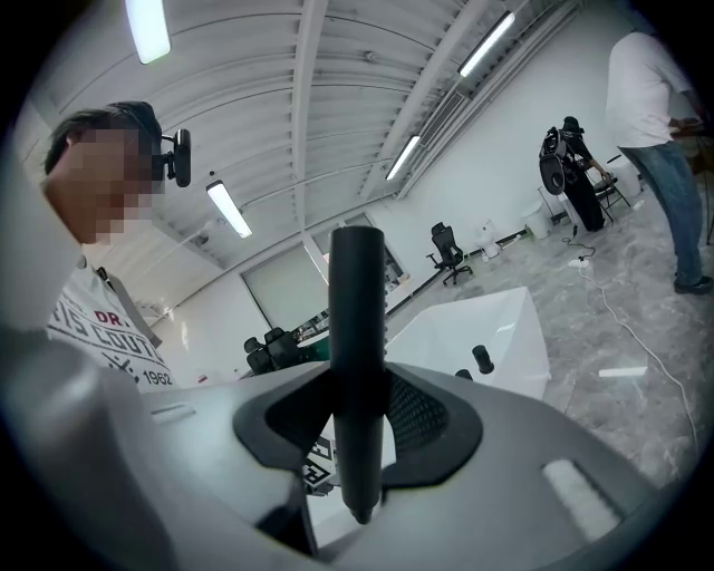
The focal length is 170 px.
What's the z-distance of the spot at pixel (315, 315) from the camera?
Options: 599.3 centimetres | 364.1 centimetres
364.1 centimetres
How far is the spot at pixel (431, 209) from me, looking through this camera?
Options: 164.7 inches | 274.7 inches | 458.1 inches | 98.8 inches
164.7 inches
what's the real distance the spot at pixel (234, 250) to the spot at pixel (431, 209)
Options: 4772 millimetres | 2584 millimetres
4772 millimetres
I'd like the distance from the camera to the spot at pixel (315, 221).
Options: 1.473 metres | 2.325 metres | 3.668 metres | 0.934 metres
3.668 metres
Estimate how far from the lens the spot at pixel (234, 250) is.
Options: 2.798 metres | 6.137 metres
2.798 metres
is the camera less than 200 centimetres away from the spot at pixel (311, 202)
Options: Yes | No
No
